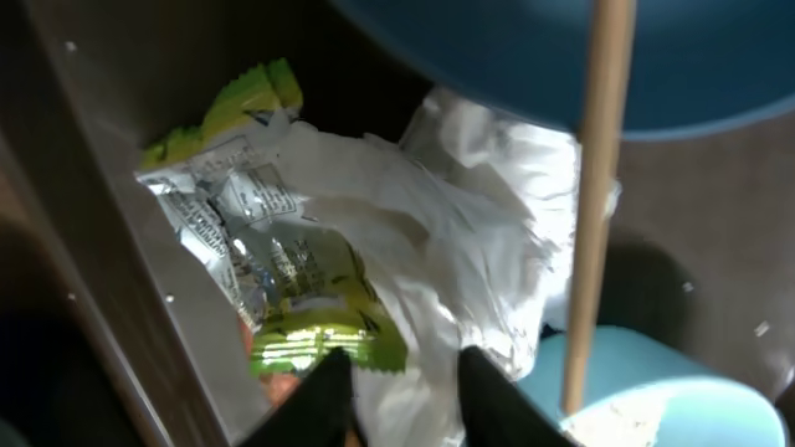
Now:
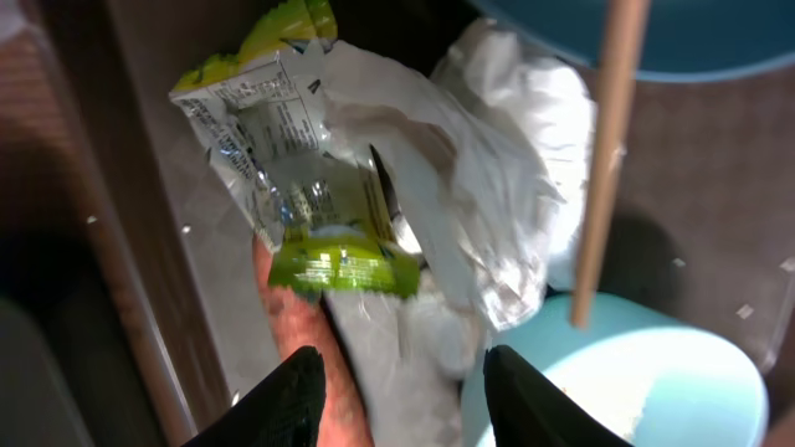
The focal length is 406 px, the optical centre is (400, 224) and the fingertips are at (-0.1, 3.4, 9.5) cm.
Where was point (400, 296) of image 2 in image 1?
[389, 369]
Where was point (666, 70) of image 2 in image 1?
[653, 126]
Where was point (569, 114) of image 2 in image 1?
[556, 164]
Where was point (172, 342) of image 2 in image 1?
[163, 409]
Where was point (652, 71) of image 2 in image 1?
[639, 129]
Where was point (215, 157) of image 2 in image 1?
[186, 235]
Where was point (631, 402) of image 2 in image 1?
[644, 425]
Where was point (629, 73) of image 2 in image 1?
[614, 134]
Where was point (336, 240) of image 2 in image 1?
[316, 316]
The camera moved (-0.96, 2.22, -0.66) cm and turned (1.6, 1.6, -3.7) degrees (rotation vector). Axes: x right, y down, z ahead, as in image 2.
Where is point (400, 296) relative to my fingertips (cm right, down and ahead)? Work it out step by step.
Same point in image 1: (389, 369)
Lens distortion: small
Corrected for the turn = (389, 369) rotated by (-1.6, -1.6, 3.7) degrees = (368, 381)
Parallax in y = 381 - 296 = 85 px
Pixels from centre = 381 - 224 = 157 px
Depth = (focal length * move down - pixels from centre * move ahead) / parallax = (406 * 2.22 - 157 * (-0.66)) / 85 = (901.32 - (-103.62)) / 85 = 1004.94 / 85 = 11.8 cm
Right of the camera = (x - centre x) * depth / focal length = (400 - 400) * 11.8 / 406 = 0.0 cm
Down from the camera = (y - centre y) * depth / focal length = (296 - 224) * 11.8 / 406 = 2.1 cm
Offset = (right, down, depth) - fingertips = (0.0, 2.1, 11.8) - (-0.1, 3.4, 9.5) = (0.1, -1.3, 2.3) cm
Between the fingers? no
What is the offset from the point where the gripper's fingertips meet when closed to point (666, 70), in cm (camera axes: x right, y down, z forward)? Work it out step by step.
Same point in image 1: (653, 126)
Lens distortion: small
Corrected for the turn = (653, 126) rotated by (-1.6, -1.6, 3.7) degrees = (641, 155)
Parallax in y = 155 - 70 = 85 px
Pixels from centre = 155 - 224 = -69 px
Depth = (focal length * move down - pixels from centre * move ahead) / parallax = (406 * 2.22 - (-69) * (-0.66)) / 85 = (901.32 - 45.54) / 85 = 855.78 / 85 = 10.1 cm
Right of the camera = (x - centre x) * depth / focal length = (666 - 400) * 10.1 / 406 = 6.6 cm
Down from the camera = (y - centre y) * depth / focal length = (70 - 224) * 10.1 / 406 = -3.8 cm
Offset = (right, down, depth) - fingertips = (6.6, -3.8, 10.1) - (-0.1, 3.4, 9.5) = (6.7, -7.2, 0.6) cm
Between the fingers? no
